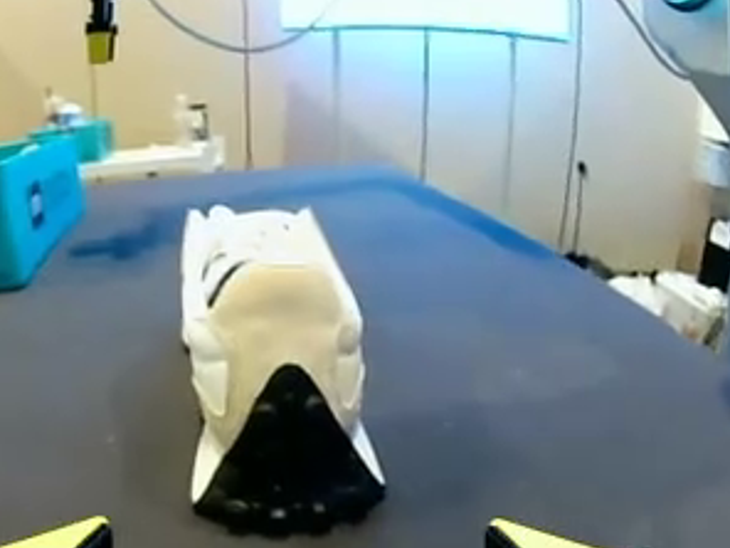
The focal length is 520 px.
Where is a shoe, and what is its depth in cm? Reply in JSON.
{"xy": [272, 324], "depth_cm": 19.7}
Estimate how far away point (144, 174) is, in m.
2.001
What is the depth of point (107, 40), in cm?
44.9
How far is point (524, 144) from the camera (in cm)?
223.9
